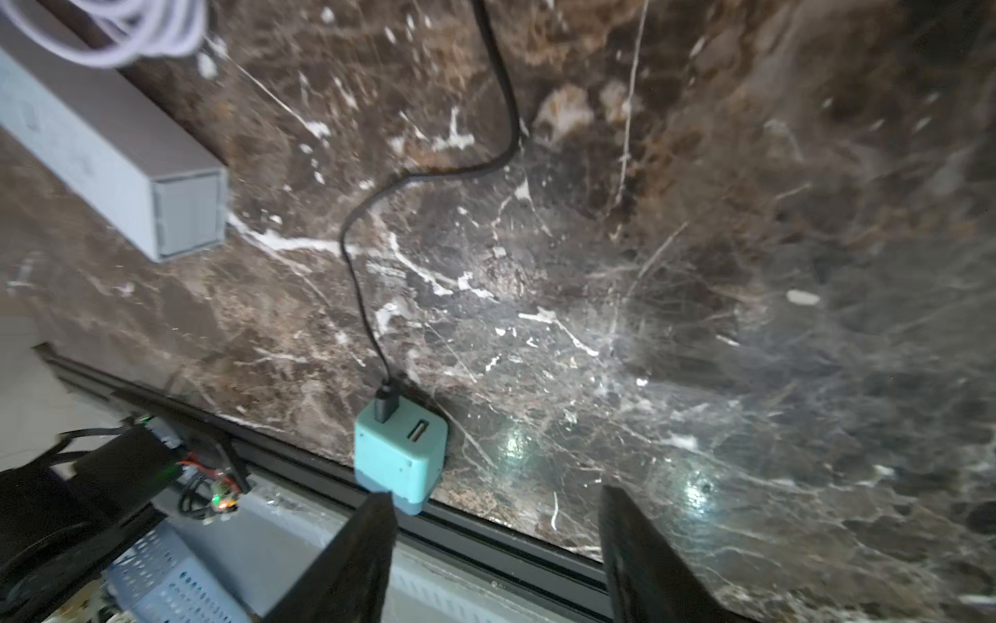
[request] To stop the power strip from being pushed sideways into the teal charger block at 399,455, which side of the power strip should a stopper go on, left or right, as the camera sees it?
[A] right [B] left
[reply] [A] right
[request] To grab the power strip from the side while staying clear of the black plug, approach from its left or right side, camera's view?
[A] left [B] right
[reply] [A] left
